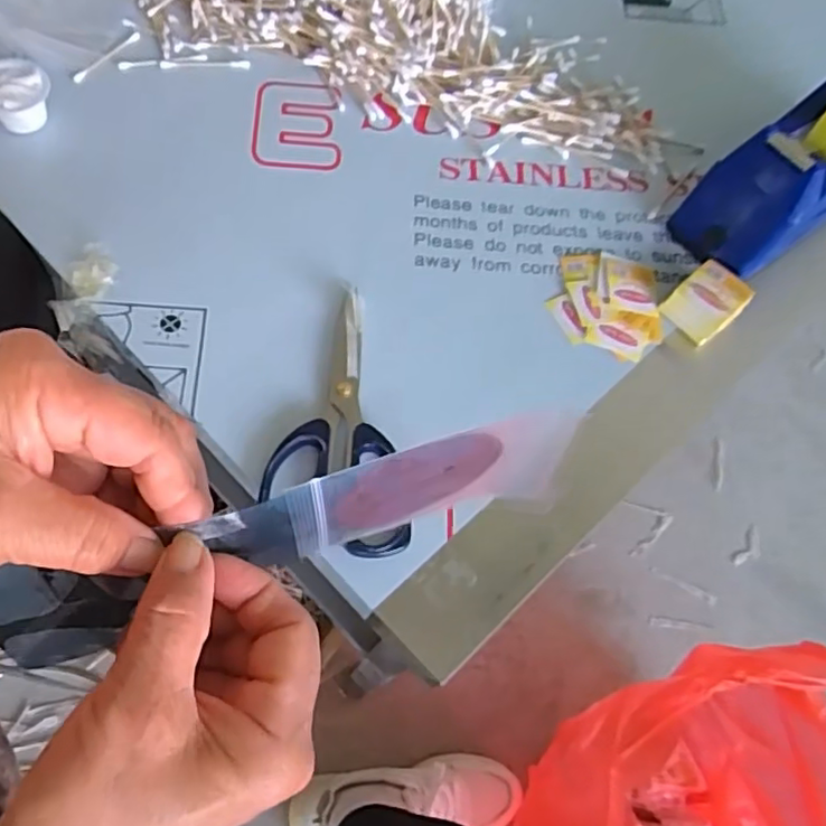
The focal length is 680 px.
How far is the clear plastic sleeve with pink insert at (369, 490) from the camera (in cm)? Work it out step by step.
Endpoints: (162, 534), (576, 421)
Actual size ~ 15.7 cm
Apparent size = sqrt((576 - 162)**2 + (534 - 421)**2) = 429 px
Depth = focal length * actual size / apparent size = 680 * 15.7 / 429 = 24.9 cm
